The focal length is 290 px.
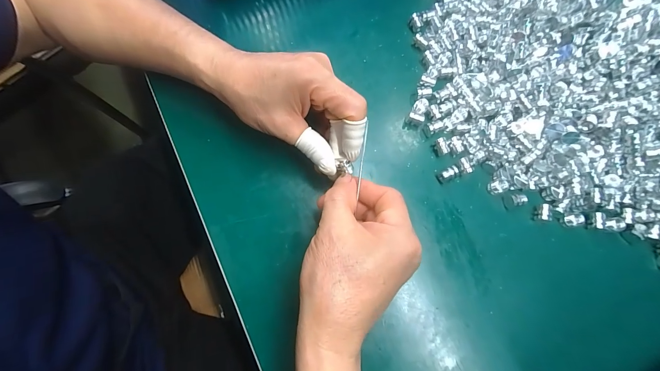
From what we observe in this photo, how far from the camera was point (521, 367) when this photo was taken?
0.248 metres

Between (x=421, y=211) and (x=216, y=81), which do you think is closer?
(x=216, y=81)

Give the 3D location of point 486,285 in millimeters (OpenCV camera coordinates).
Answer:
(140, 90, 264)

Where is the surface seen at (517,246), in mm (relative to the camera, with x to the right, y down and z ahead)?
(174, 56, 273)

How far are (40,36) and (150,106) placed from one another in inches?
40.91

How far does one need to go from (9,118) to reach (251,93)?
92.7 cm

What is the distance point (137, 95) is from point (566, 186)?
135.6 centimetres

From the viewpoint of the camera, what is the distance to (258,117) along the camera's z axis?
233 millimetres

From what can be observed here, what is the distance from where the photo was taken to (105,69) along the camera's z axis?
1.071 metres

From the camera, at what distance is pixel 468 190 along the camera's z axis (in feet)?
0.934

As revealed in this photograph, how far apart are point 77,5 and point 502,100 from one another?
389 mm

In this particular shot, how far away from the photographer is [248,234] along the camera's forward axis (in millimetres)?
267

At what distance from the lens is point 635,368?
24.3 centimetres

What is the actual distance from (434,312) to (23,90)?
3.314 ft

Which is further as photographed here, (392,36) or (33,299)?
(392,36)

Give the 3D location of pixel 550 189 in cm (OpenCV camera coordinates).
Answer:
(21.0, 0.4, 28.0)

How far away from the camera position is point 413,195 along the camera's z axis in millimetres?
284

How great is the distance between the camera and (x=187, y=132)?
11.34 inches

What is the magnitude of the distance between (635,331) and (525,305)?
9.2cm

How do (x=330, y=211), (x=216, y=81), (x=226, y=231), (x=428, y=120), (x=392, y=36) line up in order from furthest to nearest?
(x=392, y=36), (x=428, y=120), (x=226, y=231), (x=216, y=81), (x=330, y=211)

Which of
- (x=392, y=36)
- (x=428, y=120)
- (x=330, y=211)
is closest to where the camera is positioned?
(x=330, y=211)

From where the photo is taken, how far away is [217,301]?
1.766 ft
